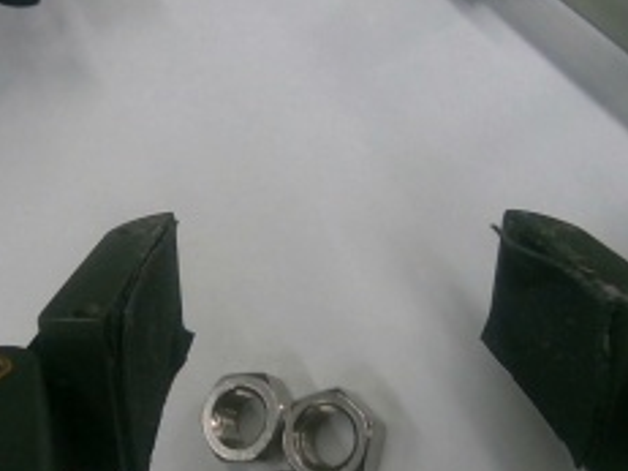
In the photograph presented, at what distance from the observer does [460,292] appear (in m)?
0.140

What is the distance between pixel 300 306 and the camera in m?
0.153

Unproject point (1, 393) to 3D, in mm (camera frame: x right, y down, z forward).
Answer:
(-35, 18, 64)

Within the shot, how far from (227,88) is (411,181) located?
0.073 metres

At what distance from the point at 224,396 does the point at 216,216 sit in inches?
2.23

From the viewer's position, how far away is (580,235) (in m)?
0.093

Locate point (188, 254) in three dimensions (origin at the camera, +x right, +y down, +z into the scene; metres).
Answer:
(-0.037, 0.006, 0.173)

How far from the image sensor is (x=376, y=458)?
129 millimetres

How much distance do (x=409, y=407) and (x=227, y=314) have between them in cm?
5.5

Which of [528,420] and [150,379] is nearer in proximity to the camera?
[150,379]

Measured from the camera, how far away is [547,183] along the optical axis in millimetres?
143

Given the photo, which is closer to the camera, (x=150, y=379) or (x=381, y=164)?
(x=150, y=379)

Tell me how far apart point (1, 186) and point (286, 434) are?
153 mm

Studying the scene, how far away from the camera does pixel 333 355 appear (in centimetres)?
14.5

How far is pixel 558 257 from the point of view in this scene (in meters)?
0.086

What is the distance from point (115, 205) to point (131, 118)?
0.033 metres

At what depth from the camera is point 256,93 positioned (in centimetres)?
18.7

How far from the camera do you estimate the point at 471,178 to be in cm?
15.0

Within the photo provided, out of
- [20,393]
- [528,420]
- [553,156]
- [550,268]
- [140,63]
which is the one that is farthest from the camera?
[140,63]

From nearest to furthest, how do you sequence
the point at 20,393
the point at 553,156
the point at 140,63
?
1. the point at 20,393
2. the point at 553,156
3. the point at 140,63

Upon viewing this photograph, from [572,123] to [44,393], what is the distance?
0.433 feet

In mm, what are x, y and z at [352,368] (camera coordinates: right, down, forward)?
(9, 32, 142)

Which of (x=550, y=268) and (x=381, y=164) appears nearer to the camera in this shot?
(x=550, y=268)
